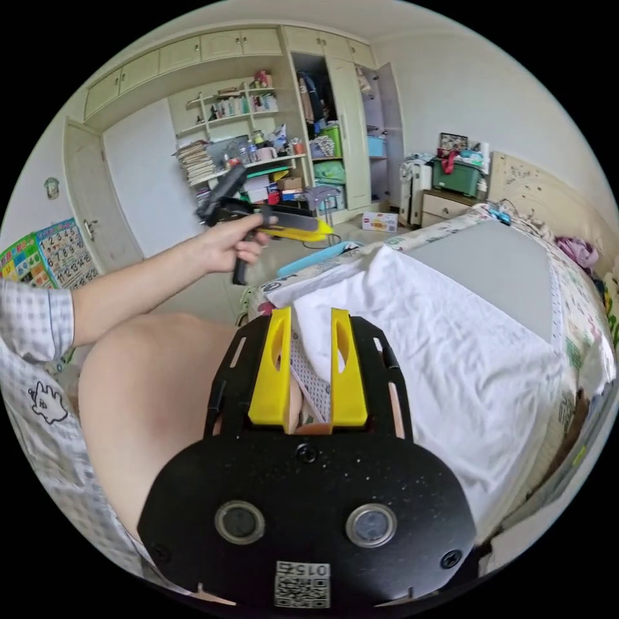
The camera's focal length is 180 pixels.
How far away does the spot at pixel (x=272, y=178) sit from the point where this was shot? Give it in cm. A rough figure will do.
about 177 centimeters
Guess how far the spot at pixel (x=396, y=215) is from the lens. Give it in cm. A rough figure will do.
about 164 centimeters
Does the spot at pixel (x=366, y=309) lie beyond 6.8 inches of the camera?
yes
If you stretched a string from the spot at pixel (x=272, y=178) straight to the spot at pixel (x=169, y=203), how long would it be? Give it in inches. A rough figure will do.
about 49 inches
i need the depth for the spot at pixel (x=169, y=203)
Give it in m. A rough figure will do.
about 1.47 meters
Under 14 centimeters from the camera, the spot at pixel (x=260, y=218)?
no
